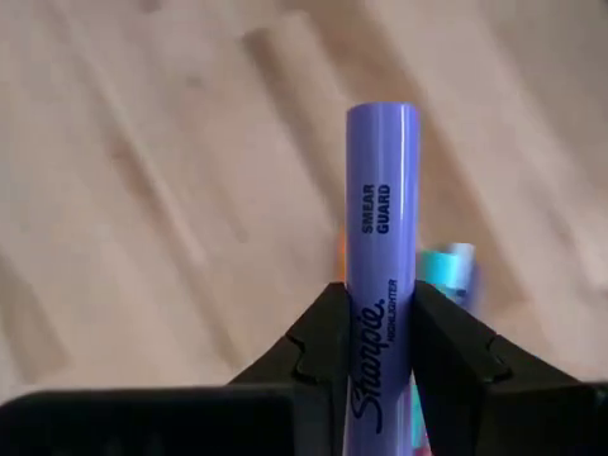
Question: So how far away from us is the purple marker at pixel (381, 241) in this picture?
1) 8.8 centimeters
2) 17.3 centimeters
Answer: 1

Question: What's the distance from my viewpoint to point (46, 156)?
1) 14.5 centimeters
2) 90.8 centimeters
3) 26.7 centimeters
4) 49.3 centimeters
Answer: 3

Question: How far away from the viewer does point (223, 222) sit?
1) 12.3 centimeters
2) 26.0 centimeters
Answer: 2

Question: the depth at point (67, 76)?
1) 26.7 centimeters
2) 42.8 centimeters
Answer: 1

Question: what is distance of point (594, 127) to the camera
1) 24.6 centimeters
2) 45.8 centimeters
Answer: 1

